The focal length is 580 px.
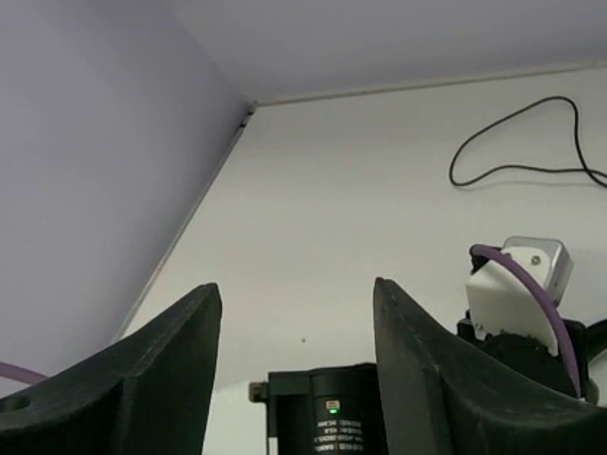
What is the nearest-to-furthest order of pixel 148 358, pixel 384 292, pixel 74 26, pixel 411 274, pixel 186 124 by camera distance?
pixel 148 358
pixel 384 292
pixel 411 274
pixel 74 26
pixel 186 124

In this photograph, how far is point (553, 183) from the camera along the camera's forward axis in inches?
23.71

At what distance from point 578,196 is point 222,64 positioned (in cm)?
68.5

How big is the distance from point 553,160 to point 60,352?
74.3 centimetres

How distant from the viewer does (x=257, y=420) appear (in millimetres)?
313

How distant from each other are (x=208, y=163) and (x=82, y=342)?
370 millimetres

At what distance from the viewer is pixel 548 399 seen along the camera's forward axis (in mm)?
74

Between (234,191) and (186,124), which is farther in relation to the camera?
(186,124)

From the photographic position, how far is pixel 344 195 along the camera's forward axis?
776 mm

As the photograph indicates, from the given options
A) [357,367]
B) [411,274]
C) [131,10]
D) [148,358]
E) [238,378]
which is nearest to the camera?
[148,358]

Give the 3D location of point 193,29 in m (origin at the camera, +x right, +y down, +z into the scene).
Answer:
(-0.189, -0.341, 0.987)

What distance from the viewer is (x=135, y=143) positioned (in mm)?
936

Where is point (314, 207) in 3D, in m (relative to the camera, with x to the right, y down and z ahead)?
(0.016, -0.028, 0.796)

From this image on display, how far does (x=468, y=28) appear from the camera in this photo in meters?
0.731

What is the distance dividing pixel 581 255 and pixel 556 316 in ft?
0.786

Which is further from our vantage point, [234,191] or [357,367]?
[234,191]

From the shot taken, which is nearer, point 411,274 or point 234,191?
point 411,274

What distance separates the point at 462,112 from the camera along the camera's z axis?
745 millimetres

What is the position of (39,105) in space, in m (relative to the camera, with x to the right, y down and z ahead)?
(-0.378, -0.175, 0.825)

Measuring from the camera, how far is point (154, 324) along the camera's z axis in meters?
0.112

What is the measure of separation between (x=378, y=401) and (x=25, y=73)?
72.2 cm

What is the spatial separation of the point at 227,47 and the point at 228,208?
294 mm

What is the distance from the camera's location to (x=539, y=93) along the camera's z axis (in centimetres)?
68.9
